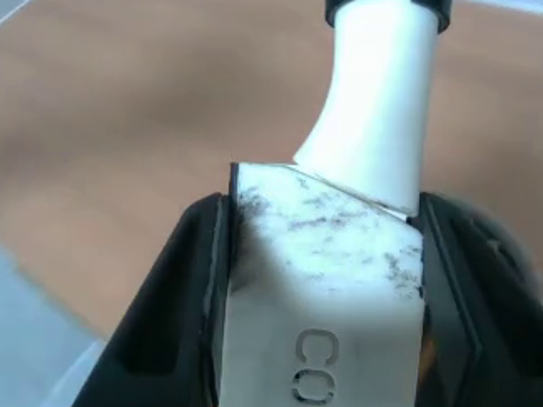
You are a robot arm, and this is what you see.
Of point (107, 60) and point (345, 29), the one in front from the camera's view is point (345, 29).
Measured point to point, point (289, 125) and point (345, 29) are 51.1 centimetres apart.
The distance from point (206, 150) to point (107, 60) is 29.3 centimetres.
The z-distance from the camera to point (55, 229) is 64.7 centimetres.
The camera sees point (289, 125) at a depth of 63.7 centimetres.
Point (206, 150) sits 65.2 centimetres from the camera.
